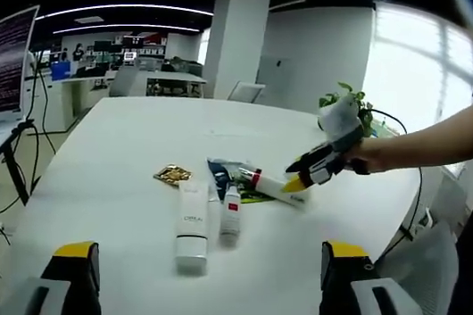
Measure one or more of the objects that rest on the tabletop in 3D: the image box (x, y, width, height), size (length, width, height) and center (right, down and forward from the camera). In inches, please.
small white bottle: [220, 185, 21, 59], [4.3, 1.1, 1.2], [-0.4, 3.6, 11.8] in

